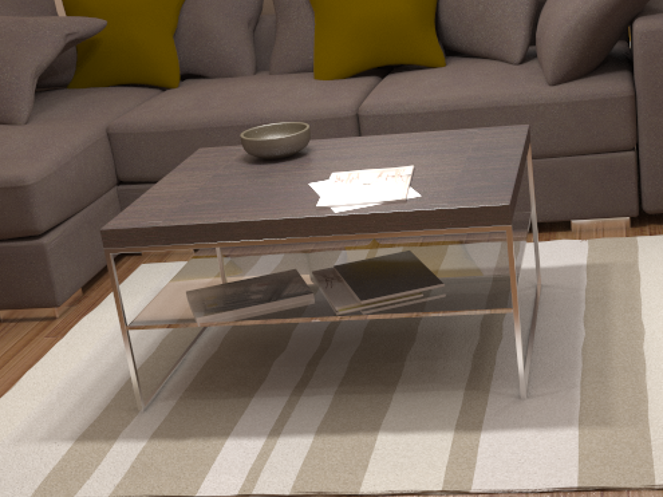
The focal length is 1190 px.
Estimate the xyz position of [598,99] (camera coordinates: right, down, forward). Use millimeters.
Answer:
(959, -536, 4231)

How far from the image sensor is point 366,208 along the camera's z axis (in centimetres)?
312

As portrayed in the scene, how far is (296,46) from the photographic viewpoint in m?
5.17

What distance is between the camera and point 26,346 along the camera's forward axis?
4084 millimetres

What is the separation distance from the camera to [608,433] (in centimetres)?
292

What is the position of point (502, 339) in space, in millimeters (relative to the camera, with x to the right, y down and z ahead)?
(519, 276, 3561)

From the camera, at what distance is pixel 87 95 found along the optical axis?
203 inches

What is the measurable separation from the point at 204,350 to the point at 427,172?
962 mm

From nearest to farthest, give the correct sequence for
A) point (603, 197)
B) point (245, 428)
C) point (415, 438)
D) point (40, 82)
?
point (415, 438) → point (245, 428) → point (603, 197) → point (40, 82)

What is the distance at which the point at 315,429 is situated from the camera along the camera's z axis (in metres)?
3.17

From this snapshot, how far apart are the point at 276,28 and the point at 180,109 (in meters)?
0.90

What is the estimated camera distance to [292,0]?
5.19 metres

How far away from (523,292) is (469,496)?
4.17 ft

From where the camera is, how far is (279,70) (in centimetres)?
521

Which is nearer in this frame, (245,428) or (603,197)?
(245,428)

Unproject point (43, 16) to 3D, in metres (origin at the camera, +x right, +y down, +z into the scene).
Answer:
(-1.19, -0.96, 5.08)

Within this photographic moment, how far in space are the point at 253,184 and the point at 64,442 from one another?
0.90 m

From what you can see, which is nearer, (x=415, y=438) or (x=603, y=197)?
(x=415, y=438)

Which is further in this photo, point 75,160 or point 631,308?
point 75,160

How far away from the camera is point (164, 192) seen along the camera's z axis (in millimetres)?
3553

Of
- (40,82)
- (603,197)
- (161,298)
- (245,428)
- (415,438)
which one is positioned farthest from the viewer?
(40,82)

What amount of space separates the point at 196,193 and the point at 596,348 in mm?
1249

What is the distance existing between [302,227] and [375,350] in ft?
2.09
